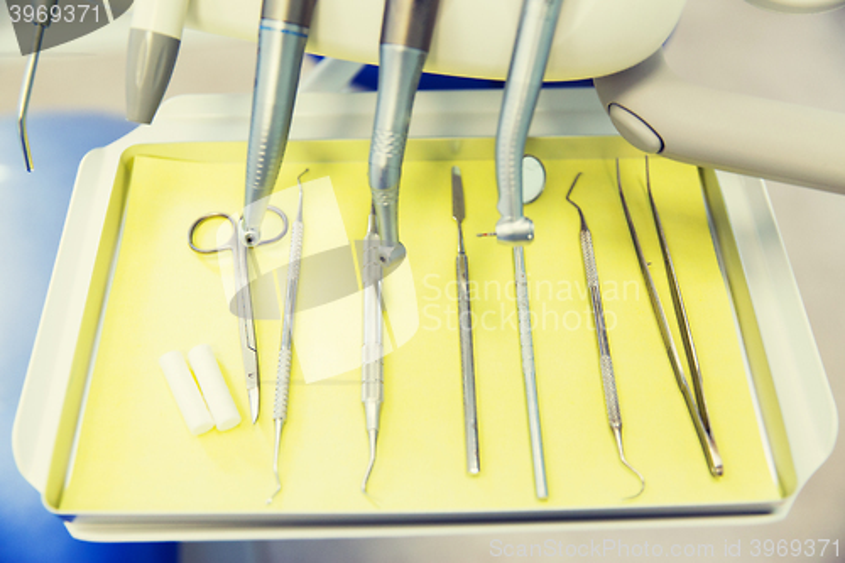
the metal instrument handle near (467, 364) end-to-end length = 10.0 cm
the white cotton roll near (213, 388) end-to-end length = 3.7 cm
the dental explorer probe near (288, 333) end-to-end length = 15.7 cm
